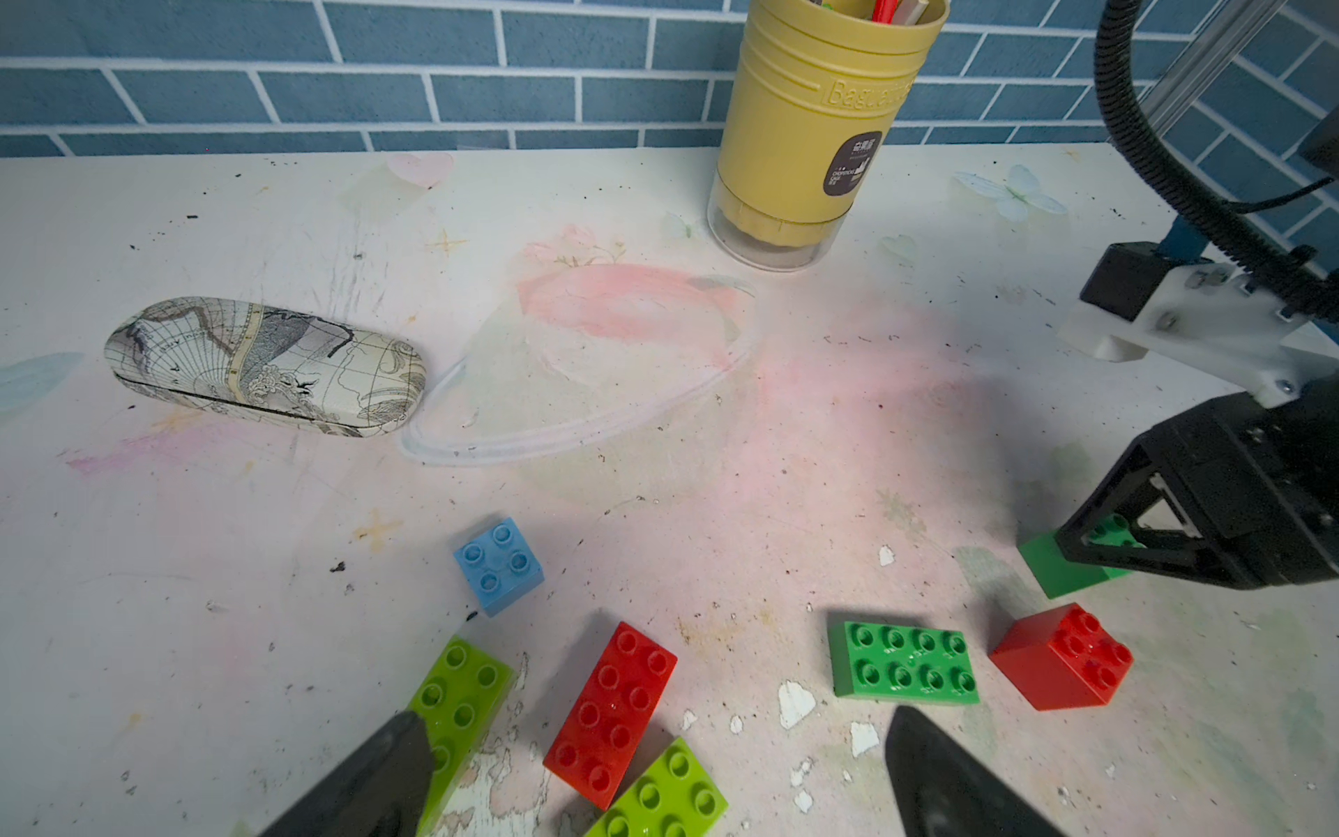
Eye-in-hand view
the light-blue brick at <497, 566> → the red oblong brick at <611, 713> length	8.4 cm.
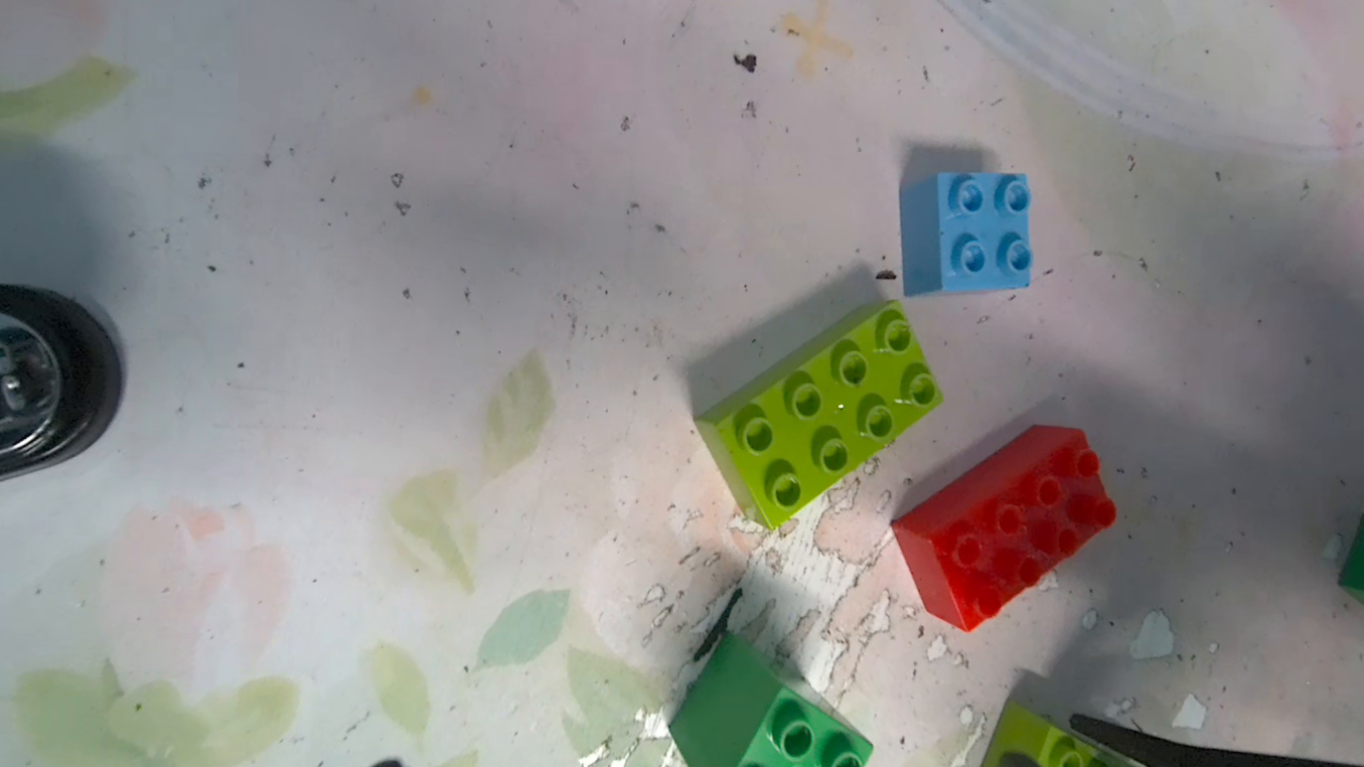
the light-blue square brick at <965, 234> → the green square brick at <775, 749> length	14.1 cm.
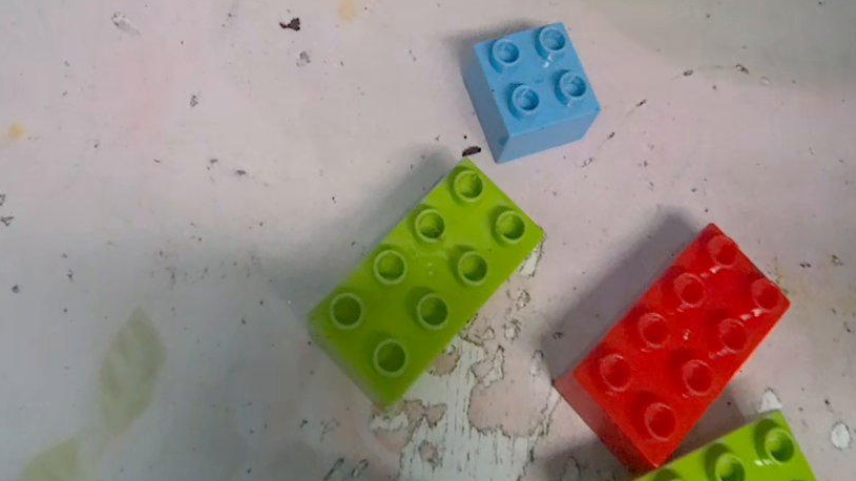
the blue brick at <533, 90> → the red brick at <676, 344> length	8.0 cm.
